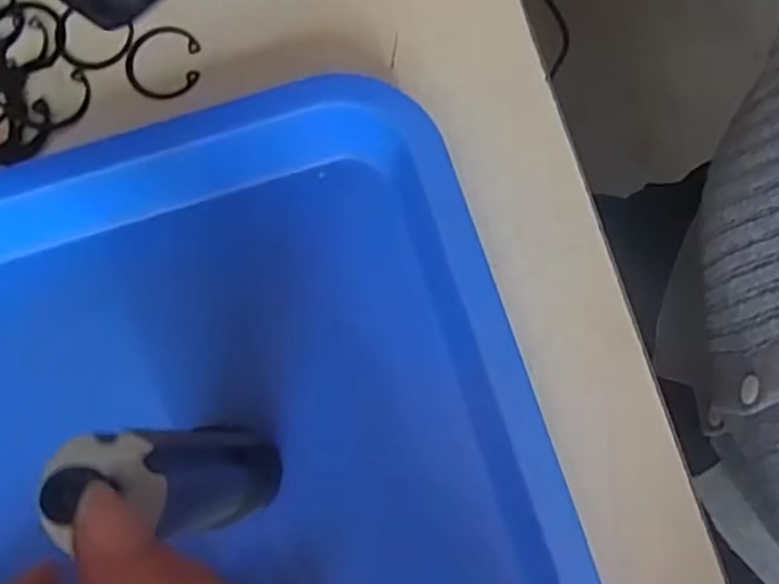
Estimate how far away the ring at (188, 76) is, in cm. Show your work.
Opposite edges: (124, 71), (200, 71)
Physical size ~ 3.5 cm
Apparent size = 200 - 124 = 76 px
Focal length ~ 710 px
Distance from the camera = focal length * physical size / apparent size = 710 * 3.5 / 76 = 32.7 cm
